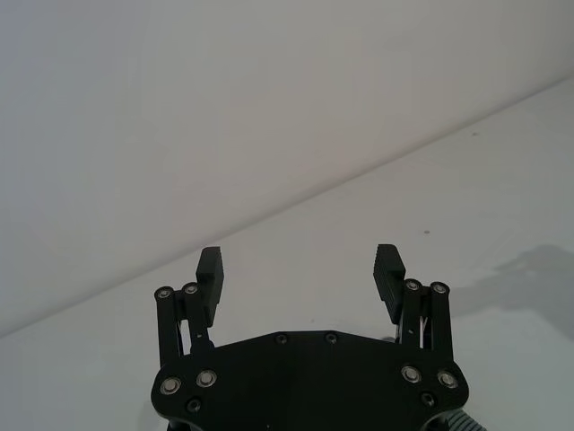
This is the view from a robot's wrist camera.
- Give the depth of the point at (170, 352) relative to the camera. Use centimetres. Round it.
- Approx. 13 centimetres
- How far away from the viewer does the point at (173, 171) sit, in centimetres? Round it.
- Approx. 41 centimetres
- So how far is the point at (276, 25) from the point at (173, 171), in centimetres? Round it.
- Approx. 20 centimetres
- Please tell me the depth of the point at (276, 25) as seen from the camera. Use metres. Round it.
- Approx. 0.39 metres
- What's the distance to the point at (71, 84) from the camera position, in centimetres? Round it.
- Approx. 34 centimetres
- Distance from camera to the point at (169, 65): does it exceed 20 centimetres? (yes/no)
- Yes
